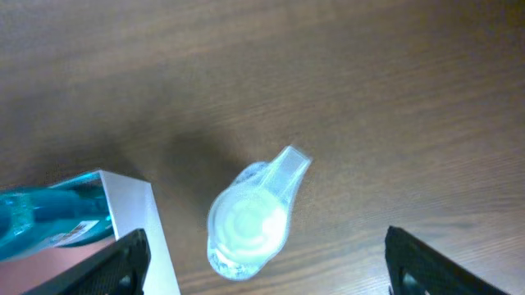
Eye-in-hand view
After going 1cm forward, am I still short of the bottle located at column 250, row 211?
Yes
